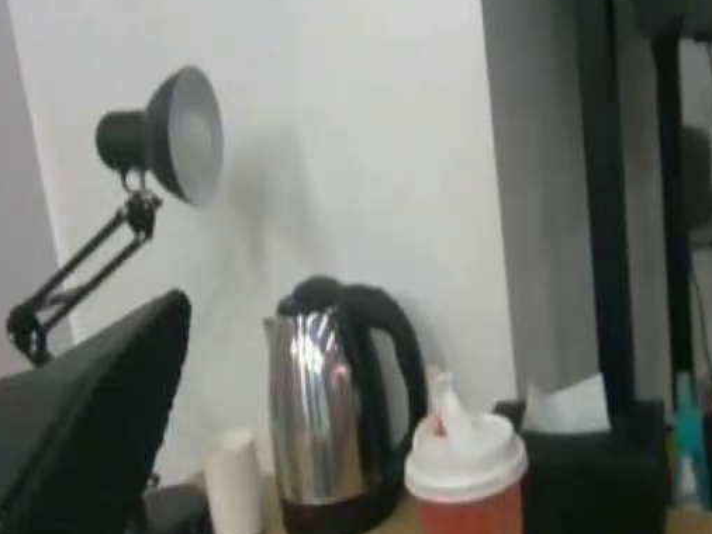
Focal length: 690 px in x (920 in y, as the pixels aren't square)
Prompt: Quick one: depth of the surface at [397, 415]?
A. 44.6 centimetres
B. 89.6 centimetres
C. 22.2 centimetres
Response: B.

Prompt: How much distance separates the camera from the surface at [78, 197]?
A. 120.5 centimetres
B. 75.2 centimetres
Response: A.

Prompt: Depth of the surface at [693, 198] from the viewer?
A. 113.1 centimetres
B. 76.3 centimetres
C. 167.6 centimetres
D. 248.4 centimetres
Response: C.

